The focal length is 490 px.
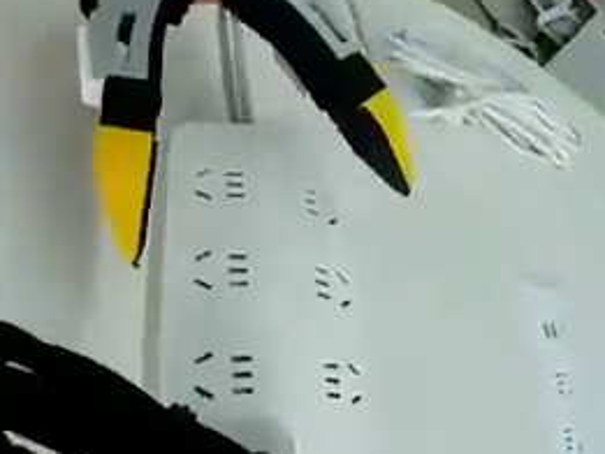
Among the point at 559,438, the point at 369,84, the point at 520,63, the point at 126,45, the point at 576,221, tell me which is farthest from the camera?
the point at 520,63

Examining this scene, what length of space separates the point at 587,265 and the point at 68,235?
0.444m

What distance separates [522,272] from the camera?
35.4 centimetres

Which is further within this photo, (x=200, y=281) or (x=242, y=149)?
(x=242, y=149)

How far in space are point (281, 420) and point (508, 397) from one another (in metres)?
0.180

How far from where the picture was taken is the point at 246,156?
0.797ft

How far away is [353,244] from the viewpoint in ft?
0.925

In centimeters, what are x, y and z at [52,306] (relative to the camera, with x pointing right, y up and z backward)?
(-10.5, -3.2, -18.5)

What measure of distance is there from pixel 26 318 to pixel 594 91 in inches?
108.93

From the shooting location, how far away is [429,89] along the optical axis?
420 mm

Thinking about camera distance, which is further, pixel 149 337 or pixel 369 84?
pixel 369 84

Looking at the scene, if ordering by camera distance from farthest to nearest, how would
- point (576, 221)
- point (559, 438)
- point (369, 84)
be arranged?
point (576, 221) > point (559, 438) > point (369, 84)

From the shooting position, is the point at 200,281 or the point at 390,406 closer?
the point at 200,281

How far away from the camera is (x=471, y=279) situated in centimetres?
31.9

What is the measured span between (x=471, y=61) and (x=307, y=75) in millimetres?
270

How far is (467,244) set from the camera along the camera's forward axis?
0.336 metres

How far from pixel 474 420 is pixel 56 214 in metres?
0.250

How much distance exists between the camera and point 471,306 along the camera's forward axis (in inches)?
11.98

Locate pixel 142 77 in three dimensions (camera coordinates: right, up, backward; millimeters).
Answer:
(-58, 58, -172)

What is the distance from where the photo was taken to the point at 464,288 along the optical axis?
310 mm

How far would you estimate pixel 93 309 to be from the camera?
194mm

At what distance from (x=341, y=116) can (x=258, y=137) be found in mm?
50

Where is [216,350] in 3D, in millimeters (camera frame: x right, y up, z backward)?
(-32, -47, -181)
